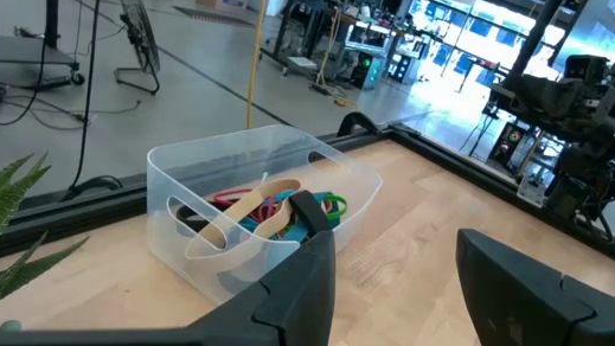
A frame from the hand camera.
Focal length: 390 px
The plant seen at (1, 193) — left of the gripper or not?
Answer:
Yes.
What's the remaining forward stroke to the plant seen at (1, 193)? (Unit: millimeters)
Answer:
Around 47 millimeters to go.
